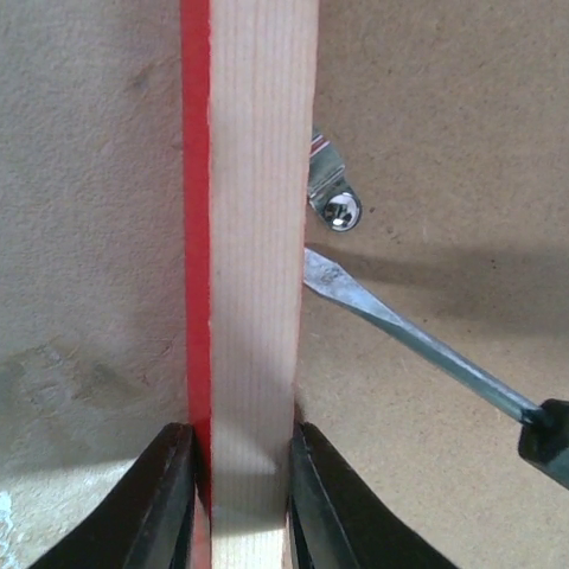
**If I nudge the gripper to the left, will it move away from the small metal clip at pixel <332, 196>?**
yes

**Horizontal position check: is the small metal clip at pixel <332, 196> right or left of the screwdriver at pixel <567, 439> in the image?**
left

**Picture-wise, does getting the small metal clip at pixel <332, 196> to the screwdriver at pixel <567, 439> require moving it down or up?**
down

